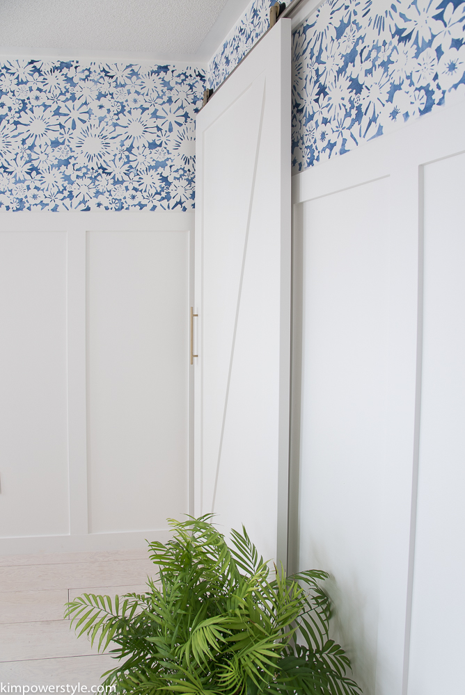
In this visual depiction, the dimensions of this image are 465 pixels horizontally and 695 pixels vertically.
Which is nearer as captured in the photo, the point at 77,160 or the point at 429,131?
the point at 429,131

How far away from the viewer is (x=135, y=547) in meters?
2.62

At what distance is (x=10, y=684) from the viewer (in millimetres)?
1666

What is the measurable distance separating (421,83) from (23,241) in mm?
2087

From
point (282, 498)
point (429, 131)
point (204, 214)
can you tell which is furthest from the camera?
point (204, 214)

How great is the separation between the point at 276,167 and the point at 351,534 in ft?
3.56

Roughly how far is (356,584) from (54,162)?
2.32 m

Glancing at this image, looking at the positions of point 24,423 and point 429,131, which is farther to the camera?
point 24,423

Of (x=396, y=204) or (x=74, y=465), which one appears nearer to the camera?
(x=396, y=204)

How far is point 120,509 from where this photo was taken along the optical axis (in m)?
2.61

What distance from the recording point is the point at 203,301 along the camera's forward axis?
2311 mm

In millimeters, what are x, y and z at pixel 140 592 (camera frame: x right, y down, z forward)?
(-418, 1121, 2211)

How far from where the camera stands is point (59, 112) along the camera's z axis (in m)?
2.44

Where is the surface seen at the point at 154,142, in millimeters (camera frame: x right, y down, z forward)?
(-405, -1063, 2500)

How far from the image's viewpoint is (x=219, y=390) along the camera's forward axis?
6.86ft

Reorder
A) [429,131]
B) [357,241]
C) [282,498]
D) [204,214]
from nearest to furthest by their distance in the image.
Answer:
[429,131]
[357,241]
[282,498]
[204,214]

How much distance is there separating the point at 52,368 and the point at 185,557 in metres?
1.60

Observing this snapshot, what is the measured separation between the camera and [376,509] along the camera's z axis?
1.14m

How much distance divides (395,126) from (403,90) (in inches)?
2.7

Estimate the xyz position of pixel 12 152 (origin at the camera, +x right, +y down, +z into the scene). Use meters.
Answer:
(-1.11, -0.98, 2.43)

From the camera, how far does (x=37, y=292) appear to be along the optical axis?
2498 millimetres

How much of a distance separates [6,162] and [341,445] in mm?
2184

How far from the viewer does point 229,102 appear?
76.5 inches
